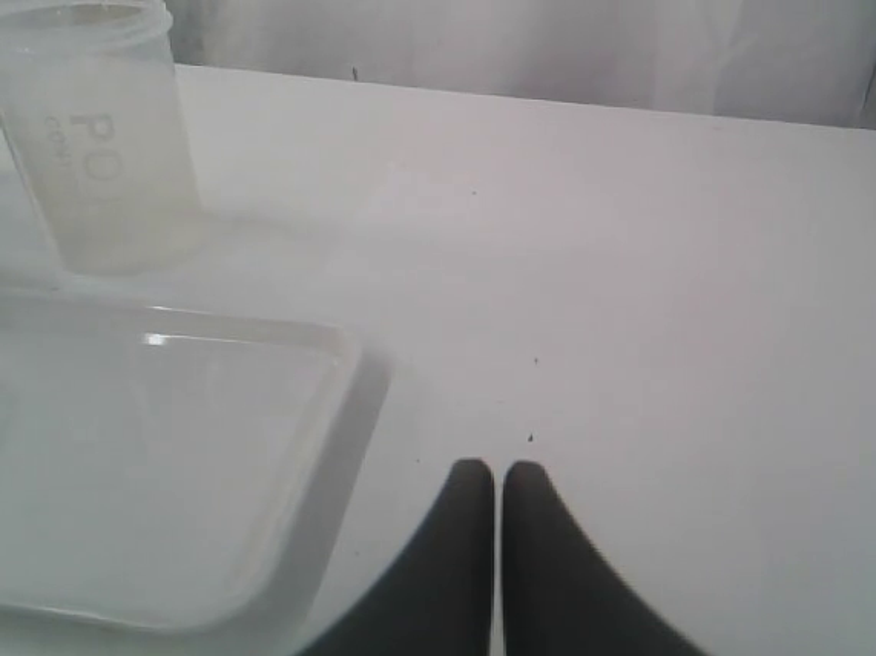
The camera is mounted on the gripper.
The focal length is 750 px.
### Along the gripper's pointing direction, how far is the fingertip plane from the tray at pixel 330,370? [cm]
25.7 cm

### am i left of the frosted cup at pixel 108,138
No

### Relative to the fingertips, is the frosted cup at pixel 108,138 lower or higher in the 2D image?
Higher

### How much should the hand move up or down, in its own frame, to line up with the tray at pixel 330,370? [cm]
7.9 cm down

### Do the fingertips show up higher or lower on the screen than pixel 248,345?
Lower

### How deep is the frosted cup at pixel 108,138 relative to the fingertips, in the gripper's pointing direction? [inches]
12.7 in

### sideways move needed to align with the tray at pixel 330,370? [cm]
8.0 cm left

